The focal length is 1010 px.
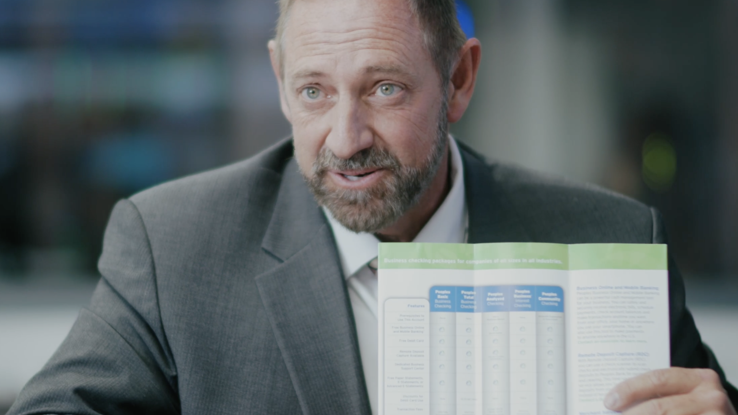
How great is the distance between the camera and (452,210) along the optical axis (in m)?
1.66

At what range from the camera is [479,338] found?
117 centimetres

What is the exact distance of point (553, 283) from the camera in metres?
1.18

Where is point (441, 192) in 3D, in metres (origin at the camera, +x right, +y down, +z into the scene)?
(0.12, -0.03, 1.68)

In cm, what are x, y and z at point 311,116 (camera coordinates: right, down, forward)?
(-9, -13, 148)

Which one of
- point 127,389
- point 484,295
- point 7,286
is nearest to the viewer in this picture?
point 484,295

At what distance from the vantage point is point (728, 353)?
400 centimetres

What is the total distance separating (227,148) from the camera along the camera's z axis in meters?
4.06

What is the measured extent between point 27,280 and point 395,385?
3.07 metres

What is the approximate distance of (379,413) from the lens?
3.77 ft

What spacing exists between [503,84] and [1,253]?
213 cm

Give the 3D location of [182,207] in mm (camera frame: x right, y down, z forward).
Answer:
(-294, 0, 1583)

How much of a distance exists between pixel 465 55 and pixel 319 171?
0.36m

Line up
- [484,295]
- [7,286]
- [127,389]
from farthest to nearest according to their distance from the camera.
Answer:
[7,286], [127,389], [484,295]

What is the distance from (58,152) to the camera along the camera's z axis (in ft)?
13.0

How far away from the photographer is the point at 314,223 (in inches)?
61.6

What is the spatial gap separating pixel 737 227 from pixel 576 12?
114cm

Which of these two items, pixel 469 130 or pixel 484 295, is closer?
pixel 484 295

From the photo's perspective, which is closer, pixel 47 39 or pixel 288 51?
pixel 288 51

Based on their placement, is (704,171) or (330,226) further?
(704,171)

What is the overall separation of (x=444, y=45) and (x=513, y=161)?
98.8 inches

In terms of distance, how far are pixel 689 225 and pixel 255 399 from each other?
3300mm

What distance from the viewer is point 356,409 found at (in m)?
1.43
